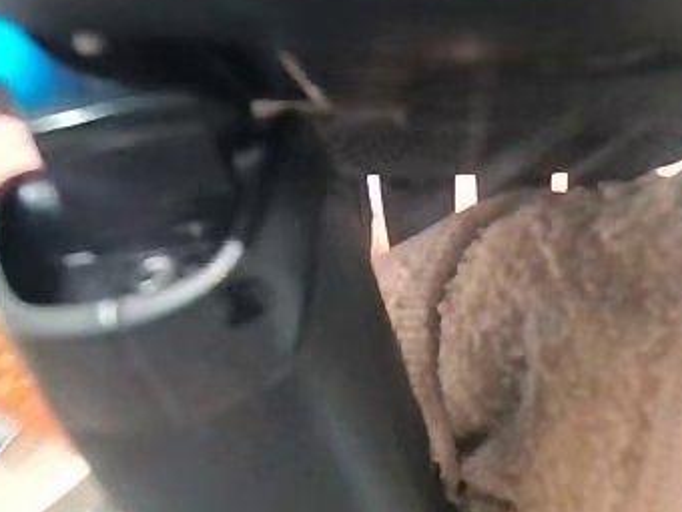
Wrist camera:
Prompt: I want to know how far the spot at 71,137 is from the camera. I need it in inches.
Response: 2.3 in, roughly.

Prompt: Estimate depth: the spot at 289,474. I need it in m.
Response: Roughly 0.060 m from the viewpoint.

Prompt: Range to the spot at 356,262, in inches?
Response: The spot at 356,262 sits about 2.5 in away.

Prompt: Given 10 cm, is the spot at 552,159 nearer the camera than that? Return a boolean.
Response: True

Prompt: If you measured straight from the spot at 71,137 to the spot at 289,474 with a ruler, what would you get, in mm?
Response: About 35 mm apart.

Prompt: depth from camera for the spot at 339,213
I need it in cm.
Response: Around 6.2 cm.

